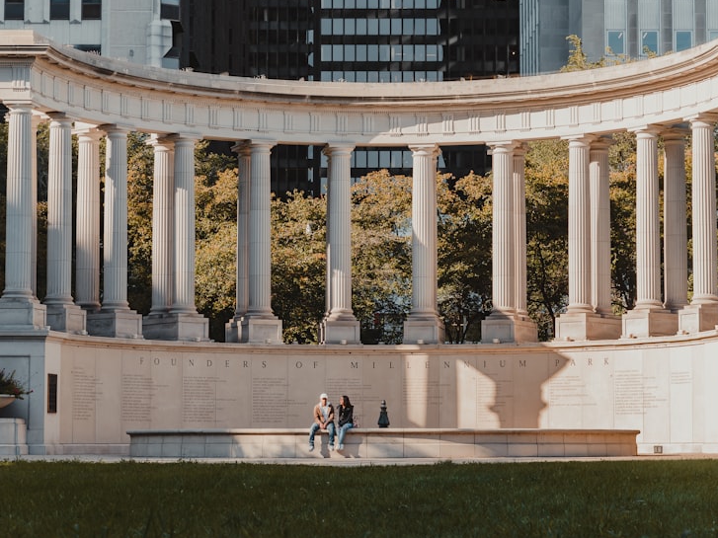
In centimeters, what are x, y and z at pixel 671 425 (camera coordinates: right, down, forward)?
(1620, 815, 7669)

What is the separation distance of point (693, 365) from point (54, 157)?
3460cm

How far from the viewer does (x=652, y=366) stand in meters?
78.6

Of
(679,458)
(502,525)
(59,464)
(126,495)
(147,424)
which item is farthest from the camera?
(147,424)

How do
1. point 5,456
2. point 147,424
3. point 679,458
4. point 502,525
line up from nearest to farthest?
point 502,525
point 679,458
point 5,456
point 147,424

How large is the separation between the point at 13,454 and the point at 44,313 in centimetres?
881

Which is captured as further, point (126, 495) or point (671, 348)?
point (671, 348)

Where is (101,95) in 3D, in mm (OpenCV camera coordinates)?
(-13898, -9375, 79922)

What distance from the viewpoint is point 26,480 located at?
3543 centimetres

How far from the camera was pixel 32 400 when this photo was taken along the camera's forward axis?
7061 cm

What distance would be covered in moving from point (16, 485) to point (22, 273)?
134 feet

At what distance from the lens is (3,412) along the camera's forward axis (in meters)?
70.6

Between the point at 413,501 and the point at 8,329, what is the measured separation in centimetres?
4619

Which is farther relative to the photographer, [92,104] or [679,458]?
[92,104]

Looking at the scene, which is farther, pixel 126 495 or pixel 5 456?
pixel 5 456

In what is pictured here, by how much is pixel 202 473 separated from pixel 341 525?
1660cm

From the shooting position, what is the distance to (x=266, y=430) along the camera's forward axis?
63463 millimetres

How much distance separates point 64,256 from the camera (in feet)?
251

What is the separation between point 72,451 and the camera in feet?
237

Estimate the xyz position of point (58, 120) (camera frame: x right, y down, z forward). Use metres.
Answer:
(-15.63, -7.71, 77.22)

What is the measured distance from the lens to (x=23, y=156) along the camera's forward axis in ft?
242

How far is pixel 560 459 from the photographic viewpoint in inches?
2270

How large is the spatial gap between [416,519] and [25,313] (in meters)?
50.5
